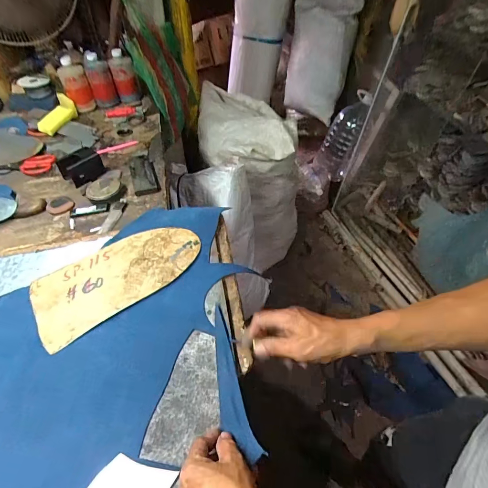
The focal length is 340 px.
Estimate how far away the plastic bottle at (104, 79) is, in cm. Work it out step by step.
Edges: (89, 50), (108, 108)
Actual size ≈ 19.4 cm
Size in the image = √((108 - 89)² + (108 - 50)²) = 61 px
Distance from the camera = focal length · actual size / size in the image = 340 · 19.4 / 61 = 108.1 cm
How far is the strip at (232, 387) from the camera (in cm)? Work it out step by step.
Edges: (215, 308), (262, 457)
Actual size ≈ 20.6 cm
Size in the image = √((262 - 215)² + (457 - 308)²) = 156 px
Distance from the camera = focal length · actual size / size in the image = 340 · 20.6 / 156 = 44.9 cm
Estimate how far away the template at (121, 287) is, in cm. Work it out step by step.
Edges: (37, 333), (197, 235)
Actual size ≈ 31.8 cm
Size in the image = √((197 - 37)² + (333 - 235)²) = 188 px
Distance from the camera = focal length · actual size / size in the image = 340 · 31.8 / 188 = 57.5 cm
